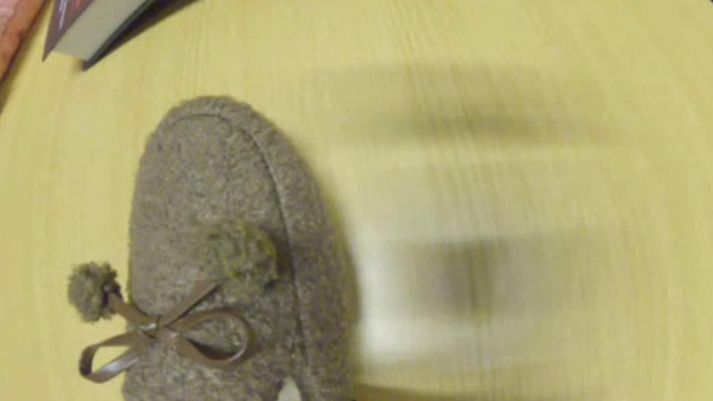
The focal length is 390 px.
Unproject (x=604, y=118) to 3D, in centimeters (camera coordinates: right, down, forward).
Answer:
(13.3, -5.5, 17.5)

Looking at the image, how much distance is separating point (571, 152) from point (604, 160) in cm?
2.0

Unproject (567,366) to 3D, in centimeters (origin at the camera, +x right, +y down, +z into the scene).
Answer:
(9.6, 8.2, 14.1)

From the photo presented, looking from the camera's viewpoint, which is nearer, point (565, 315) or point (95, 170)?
point (565, 315)

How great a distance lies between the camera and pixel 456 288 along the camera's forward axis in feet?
0.52

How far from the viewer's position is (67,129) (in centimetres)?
22.0

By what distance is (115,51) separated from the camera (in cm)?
23.5

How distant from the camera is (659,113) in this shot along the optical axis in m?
0.17

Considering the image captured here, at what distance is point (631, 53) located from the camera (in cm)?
18.6

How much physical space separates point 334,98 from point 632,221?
0.17m

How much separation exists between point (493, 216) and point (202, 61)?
0.644ft

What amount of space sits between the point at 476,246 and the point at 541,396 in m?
0.09

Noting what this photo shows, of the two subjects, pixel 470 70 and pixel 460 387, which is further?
pixel 470 70

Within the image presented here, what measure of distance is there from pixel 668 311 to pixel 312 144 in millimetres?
206

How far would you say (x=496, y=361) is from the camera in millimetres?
147

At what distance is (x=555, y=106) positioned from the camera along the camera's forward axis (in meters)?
0.18

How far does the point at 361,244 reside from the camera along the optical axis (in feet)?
0.56

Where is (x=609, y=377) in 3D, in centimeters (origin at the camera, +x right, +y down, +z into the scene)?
(12.0, 9.1, 13.5)

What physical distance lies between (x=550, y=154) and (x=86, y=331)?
27.6cm

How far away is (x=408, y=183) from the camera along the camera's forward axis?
17.6 cm
